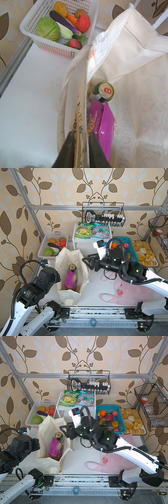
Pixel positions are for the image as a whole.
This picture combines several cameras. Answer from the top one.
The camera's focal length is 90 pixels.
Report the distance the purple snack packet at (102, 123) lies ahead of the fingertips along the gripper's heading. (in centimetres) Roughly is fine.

10 centimetres

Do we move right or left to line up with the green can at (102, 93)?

right

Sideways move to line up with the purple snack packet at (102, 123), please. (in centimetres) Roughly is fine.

5 centimetres to the right

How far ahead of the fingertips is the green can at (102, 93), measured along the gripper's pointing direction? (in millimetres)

189 millimetres

